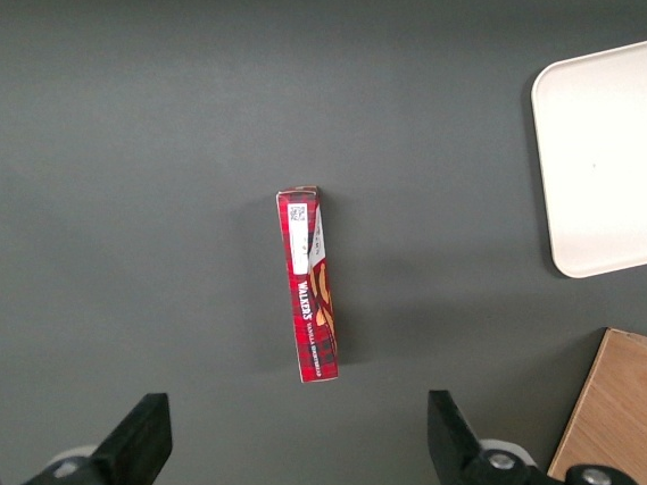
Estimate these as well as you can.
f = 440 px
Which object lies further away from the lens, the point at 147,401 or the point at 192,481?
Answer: The point at 192,481.
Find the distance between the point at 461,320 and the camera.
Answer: 577 millimeters.
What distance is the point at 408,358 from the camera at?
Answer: 587 millimeters.
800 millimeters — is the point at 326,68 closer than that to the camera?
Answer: Yes.
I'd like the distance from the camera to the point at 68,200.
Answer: 559 millimeters.
